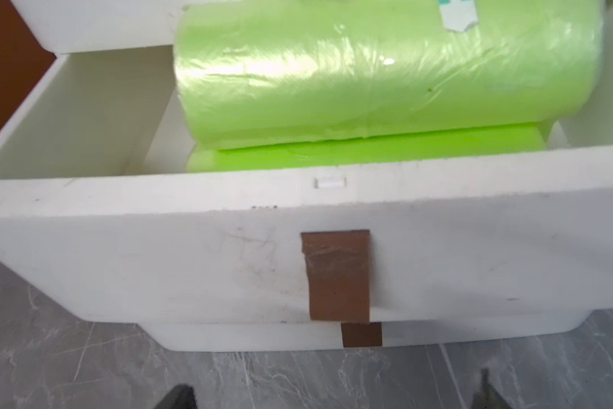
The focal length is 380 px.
Horizontally in the image, is the bottom drawer near (575, 228) on the left or the right of the top roll?
Options: right | left
right
Which way, up or down in the image, would the top roll have to slide to end up at the bottom drawer near (575, 228)?
Options: up | down
down
Would the fingertips go beyond being level with the top roll if the gripper moved 10 centimetres the way it points?
Options: No | Yes
Yes
